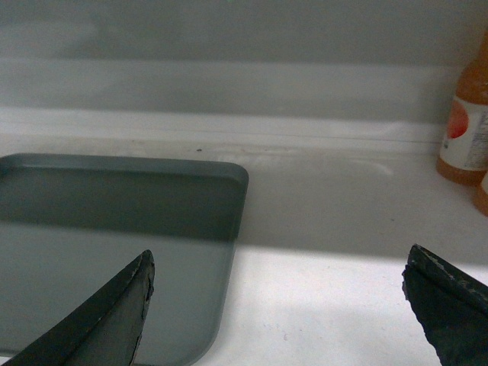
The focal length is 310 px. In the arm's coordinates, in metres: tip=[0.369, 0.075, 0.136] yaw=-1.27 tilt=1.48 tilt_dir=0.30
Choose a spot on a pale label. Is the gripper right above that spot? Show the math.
Pale label: at (467, 122)
Spot straight below the gripper: below the picture
Offset right in the picture ≈ 0.232 m
Offset up in the picture ≈ 0.256 m
Picture right, in the arm's axes = (cos(yaw), sin(yaw)) = (cos(-1.27), sin(-1.27)) = (0.296, -0.955)
Picture up, in the arm's axes = (-sin(yaw), cos(yaw)) = (0.955, 0.296)
Move = offset right × picture right + offset up × picture up = 0.232 × (0.296, -0.955) + 0.256 × (0.955, 0.296) = (0.313, -0.146) m
New position = tip + move = (0.369, 0.075) + (0.313, -0.146) = (0.682, -0.071) m
Distance to move = √(0.313² + (-0.146)²) = 0.345 m
Lined up (within 0.02 m)? 0.345 ≥ 0.02, so no
